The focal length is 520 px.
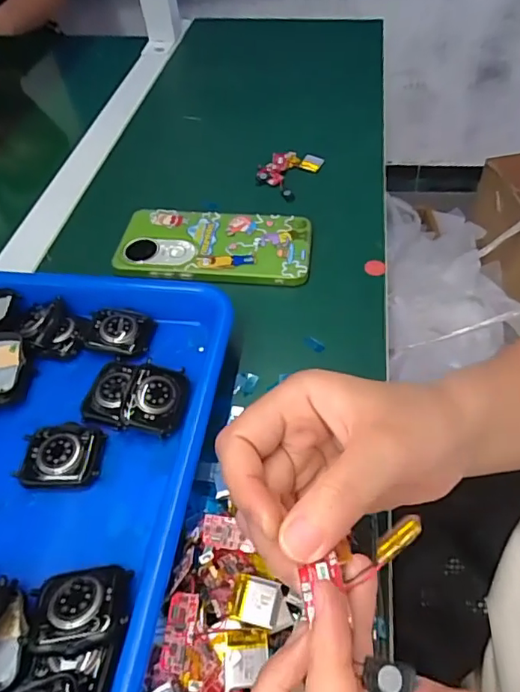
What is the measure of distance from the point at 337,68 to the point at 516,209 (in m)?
0.388

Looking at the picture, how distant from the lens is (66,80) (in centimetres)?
109.4

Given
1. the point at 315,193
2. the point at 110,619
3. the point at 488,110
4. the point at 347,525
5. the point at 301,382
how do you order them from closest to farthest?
the point at 347,525, the point at 301,382, the point at 110,619, the point at 315,193, the point at 488,110

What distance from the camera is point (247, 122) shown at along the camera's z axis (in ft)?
1.812

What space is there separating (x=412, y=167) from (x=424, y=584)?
1.088 m

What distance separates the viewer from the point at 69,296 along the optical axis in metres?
0.376

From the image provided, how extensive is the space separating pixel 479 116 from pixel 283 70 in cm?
72.5

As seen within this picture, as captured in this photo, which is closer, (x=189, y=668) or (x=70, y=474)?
(x=189, y=668)

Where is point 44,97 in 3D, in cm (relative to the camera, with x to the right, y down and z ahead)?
(-47.7, -55.5, 111.1)

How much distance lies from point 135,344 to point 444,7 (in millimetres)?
910

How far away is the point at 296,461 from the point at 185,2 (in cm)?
103.7

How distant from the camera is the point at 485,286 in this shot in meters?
0.800

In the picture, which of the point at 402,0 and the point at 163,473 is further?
the point at 402,0

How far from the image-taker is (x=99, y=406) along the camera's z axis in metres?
0.324

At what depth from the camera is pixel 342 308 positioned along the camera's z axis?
404 mm

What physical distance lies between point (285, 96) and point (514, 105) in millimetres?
787

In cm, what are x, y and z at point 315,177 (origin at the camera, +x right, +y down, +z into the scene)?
(5.4, -16.4, 48.2)

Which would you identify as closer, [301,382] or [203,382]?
[301,382]

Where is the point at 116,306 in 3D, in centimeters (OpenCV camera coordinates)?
(-10.2, -3.0, 37.0)

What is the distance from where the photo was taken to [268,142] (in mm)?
535

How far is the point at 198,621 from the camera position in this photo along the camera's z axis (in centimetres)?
23.7

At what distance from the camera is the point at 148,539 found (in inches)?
11.18

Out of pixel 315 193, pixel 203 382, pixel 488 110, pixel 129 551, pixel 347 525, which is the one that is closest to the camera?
pixel 347 525
